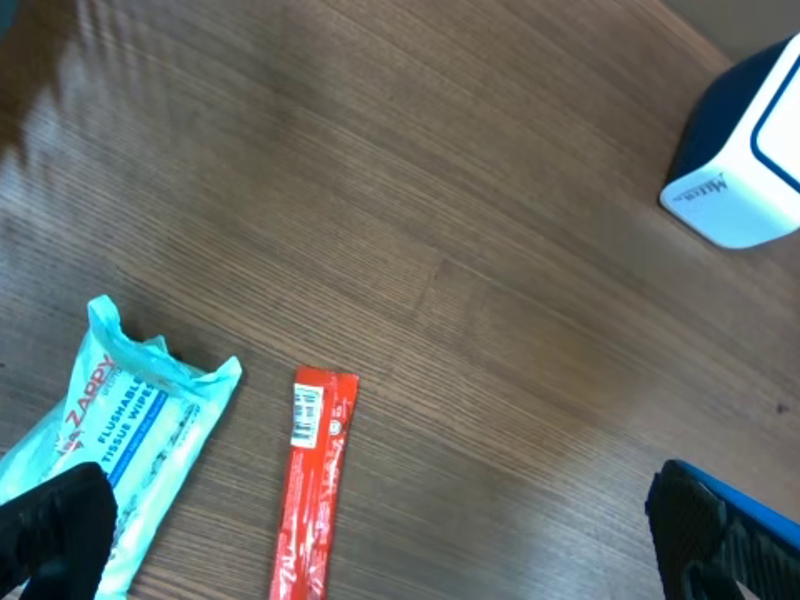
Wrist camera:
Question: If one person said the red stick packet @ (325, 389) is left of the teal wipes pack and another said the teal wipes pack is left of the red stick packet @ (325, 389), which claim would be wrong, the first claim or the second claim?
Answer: the first claim

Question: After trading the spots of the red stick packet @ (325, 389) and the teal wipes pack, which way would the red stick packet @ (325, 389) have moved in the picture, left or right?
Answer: left

